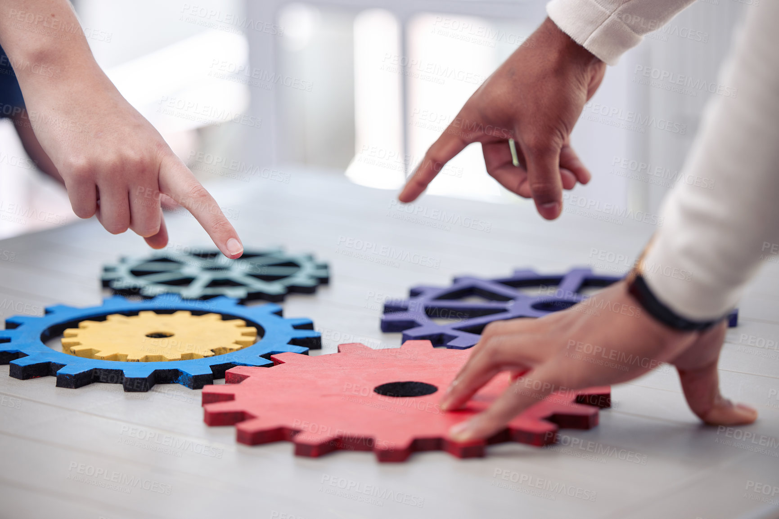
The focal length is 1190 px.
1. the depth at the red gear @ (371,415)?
65.9 cm.
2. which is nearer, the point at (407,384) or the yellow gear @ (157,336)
The point at (407,384).
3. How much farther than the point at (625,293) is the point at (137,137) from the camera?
17.2 cm.
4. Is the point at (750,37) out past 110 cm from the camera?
No.
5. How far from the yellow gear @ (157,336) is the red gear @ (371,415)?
22.3 cm.
